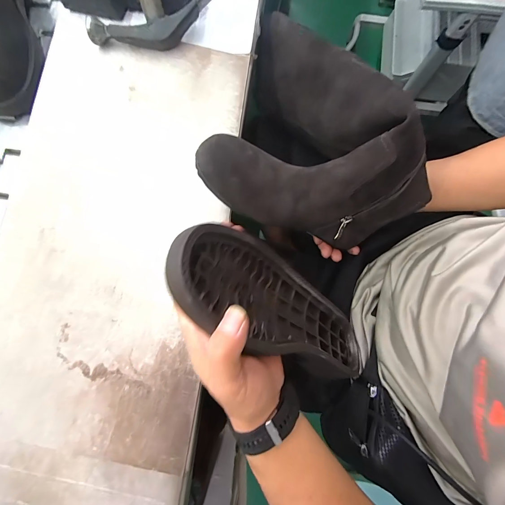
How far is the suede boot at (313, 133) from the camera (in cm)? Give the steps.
Opposite edges: (256, 107), (431, 198)
Physical span: about 21.4 cm
Apparent span = sqrt((431 - 256)^2 + (198 - 107)^2) = 197 px
Focal length: about 280 px
Depth = focal length * physical span / apparent span = 280 * 21.4 / 197 = 30.4 cm
